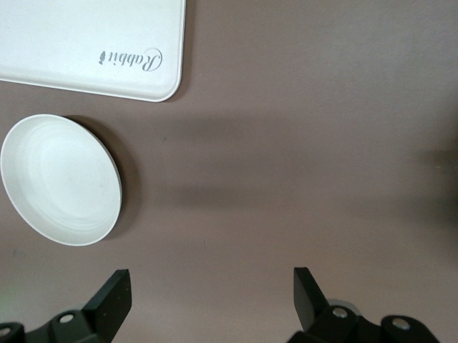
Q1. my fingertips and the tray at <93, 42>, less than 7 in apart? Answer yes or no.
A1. No.

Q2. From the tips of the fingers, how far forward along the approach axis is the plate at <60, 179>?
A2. 24.9 cm.

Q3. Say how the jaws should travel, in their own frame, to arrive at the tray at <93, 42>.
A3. Left by 15.2 cm, up by 19.6 cm and forward by 19.1 cm.

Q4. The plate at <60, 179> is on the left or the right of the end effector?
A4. Left.

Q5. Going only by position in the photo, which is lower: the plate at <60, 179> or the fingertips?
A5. The fingertips.

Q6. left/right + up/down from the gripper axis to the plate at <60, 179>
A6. Left by 23.9 cm and up by 2.2 cm.

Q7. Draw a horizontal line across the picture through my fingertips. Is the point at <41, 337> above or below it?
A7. Below.

